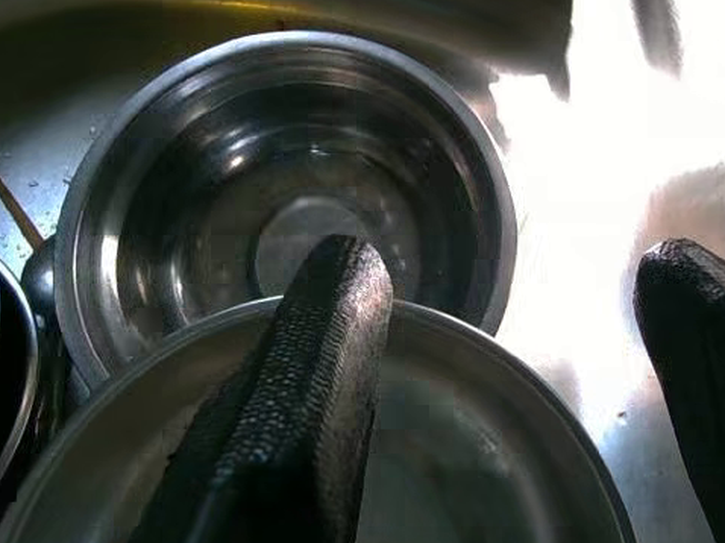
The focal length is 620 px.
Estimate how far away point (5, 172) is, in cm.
29.3
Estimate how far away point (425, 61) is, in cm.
35.6
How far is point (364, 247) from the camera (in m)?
0.096
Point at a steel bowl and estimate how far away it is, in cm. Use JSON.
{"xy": [279, 141], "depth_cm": 30.1}
